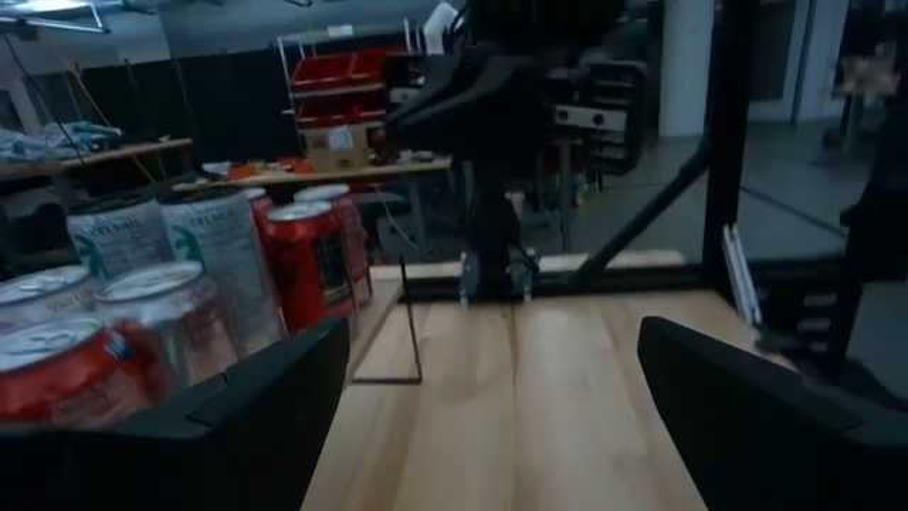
Please say distance from gripper finger tip until the red-and-silver beverage can at [71, 374]. Report lengths in inches. Round it. Reply in plain English.

Around 8 in to the red-and-silver beverage can at [71, 374].

how far is the hand from the red can at [304, 224] at the finger tips
Report lengths in inches. Round it. Reply in plain English.

Estimated at 12 in.

